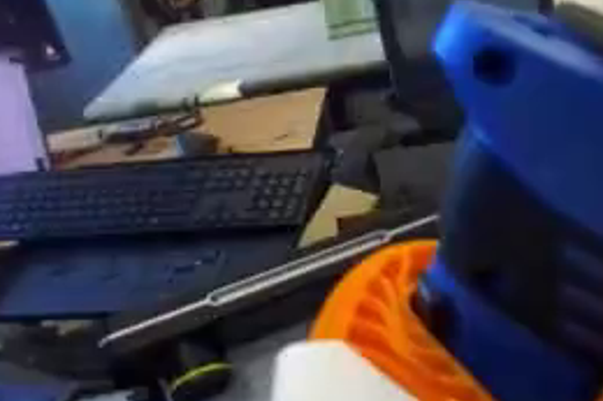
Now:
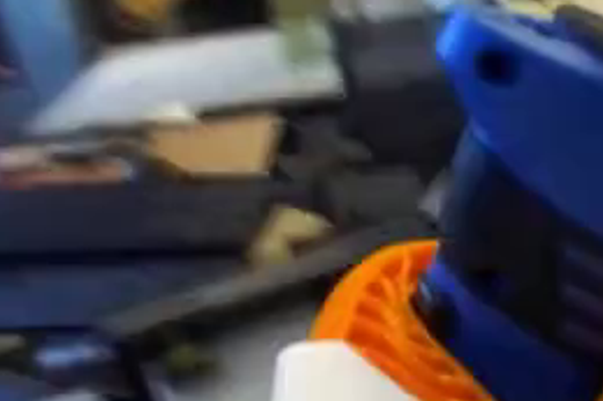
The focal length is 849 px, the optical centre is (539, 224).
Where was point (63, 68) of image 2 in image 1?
[115, 47]
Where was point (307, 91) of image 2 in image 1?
[352, 65]
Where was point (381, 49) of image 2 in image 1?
[425, 17]
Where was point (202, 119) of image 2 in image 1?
[250, 96]
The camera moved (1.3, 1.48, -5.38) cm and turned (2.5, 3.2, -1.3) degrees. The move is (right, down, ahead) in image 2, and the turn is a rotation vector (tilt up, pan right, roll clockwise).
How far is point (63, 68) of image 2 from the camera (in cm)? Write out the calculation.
In image 1: (115, 47)
Lens distortion: small
With the camera's turn undone = (115, 47) rotated by (-2.5, -3.2, 1.3) degrees = (62, 70)
Shift in y = 70 - 68 = 2 px, too small to triangulate
Estimated depth ~ 286.8 cm
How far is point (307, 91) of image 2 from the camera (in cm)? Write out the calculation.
In image 1: (352, 65)
Lens distortion: small
With the camera's turn undone = (352, 65) rotated by (-2.5, -3.2, 1.3) degrees = (306, 96)
Shift in y = 96 - 91 = 5 px, too small to triangulate
Estimated depth ~ 224.4 cm
